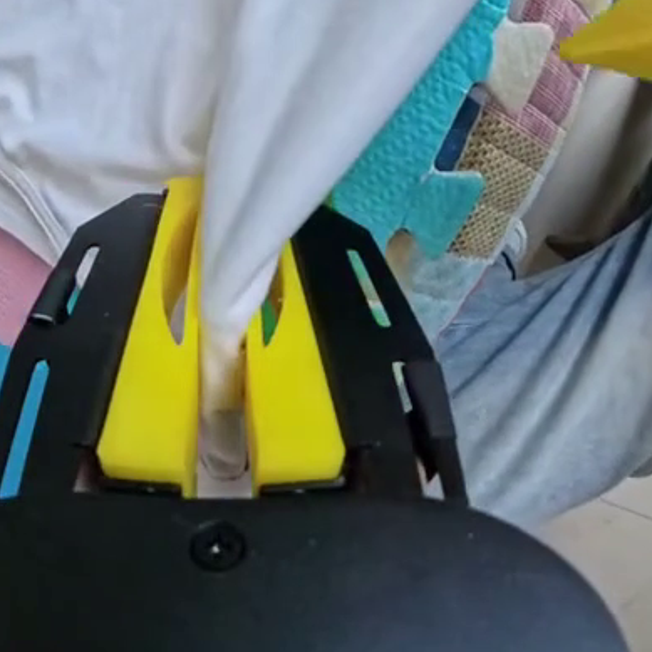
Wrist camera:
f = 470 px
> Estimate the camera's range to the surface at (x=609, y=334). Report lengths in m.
0.420 m
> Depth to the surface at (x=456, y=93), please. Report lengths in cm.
20.4 cm
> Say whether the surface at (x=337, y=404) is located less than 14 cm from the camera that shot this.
yes
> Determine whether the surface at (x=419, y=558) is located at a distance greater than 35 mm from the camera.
yes
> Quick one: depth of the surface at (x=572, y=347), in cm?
43.8 cm
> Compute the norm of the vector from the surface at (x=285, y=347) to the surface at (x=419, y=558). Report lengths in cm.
4.1 cm
